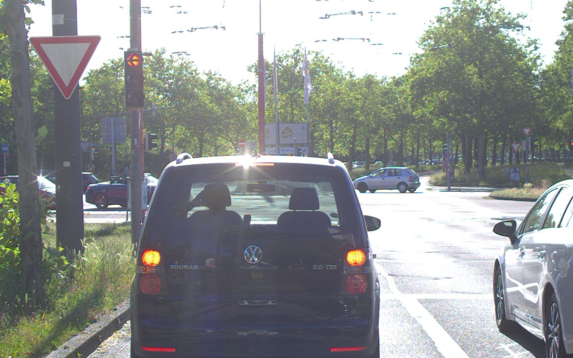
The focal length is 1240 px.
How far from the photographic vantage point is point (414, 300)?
14.7 m

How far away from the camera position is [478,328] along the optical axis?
12.1m

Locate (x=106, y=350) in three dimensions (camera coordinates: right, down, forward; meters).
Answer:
(-1.51, 1.43, 10.38)

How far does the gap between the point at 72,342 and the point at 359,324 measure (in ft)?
9.85

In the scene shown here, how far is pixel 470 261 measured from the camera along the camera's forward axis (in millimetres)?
20975

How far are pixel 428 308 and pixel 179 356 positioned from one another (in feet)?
20.7

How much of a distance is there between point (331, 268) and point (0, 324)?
3.66 meters

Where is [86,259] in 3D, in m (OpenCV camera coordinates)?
(-2.29, 0.92, 14.20)

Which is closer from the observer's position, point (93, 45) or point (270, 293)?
point (270, 293)

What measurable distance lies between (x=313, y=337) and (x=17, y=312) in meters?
4.28

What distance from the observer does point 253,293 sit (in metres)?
8.05

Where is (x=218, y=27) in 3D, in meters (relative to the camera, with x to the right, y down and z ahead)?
(-1.82, -4.00, 32.91)

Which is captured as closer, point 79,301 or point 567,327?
point 567,327

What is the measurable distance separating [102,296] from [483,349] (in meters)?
4.35

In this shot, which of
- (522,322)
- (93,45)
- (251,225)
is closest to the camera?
(251,225)

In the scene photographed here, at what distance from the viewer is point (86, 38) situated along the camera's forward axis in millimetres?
14548

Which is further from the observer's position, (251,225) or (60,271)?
(60,271)

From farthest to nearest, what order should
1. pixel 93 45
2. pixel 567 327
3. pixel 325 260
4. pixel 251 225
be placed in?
pixel 93 45, pixel 251 225, pixel 567 327, pixel 325 260

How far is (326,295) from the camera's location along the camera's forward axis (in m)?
7.99

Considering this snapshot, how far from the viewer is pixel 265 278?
8022mm

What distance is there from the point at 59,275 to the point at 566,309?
5908 mm

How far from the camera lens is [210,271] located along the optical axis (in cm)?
801

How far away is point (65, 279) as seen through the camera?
39.9ft
